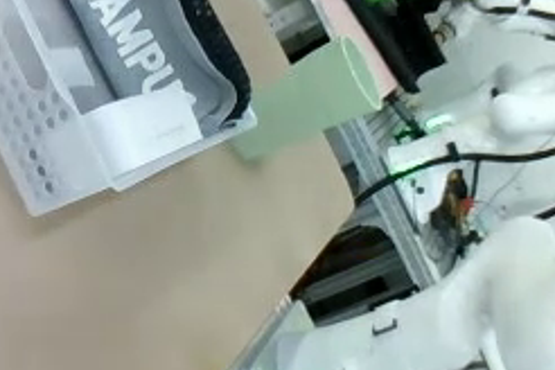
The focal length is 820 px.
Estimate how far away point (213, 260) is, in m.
0.737
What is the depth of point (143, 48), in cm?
69.6
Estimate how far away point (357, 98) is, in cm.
78.4
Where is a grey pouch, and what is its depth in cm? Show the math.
Position in the image: (154, 30)
Endpoints: (100, 63), (211, 9)
Apparent size = √((211 - 100)² + (63 - 9)²) = 123 px
Real size ≈ 10.6 cm
Depth = focal length · real size / apparent size = 820 · 10.6 / 123 = 70.7 cm
